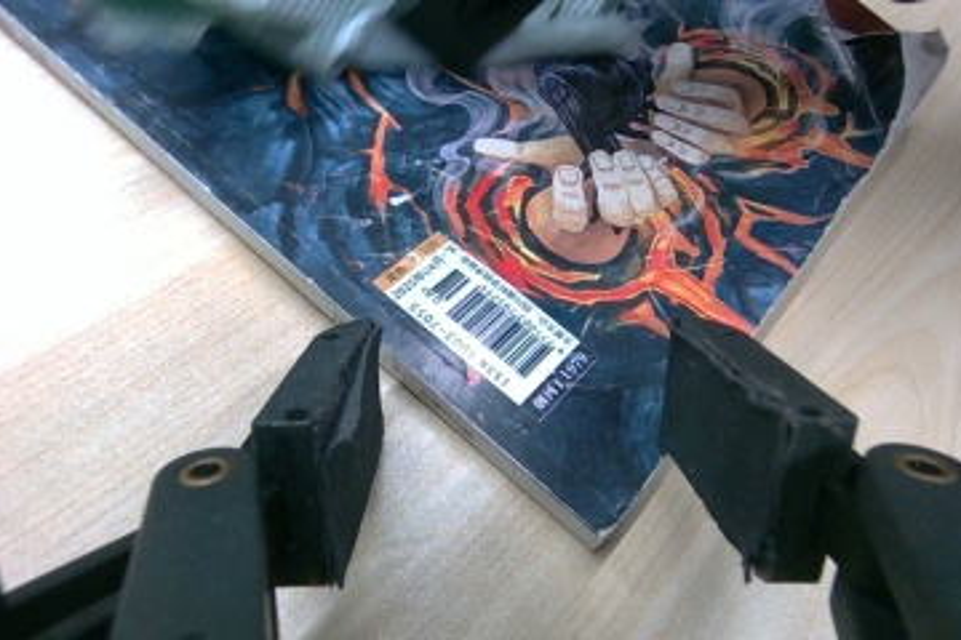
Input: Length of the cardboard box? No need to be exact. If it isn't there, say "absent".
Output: absent
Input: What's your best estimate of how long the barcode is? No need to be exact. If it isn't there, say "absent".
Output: Roughly 0.04 meters.
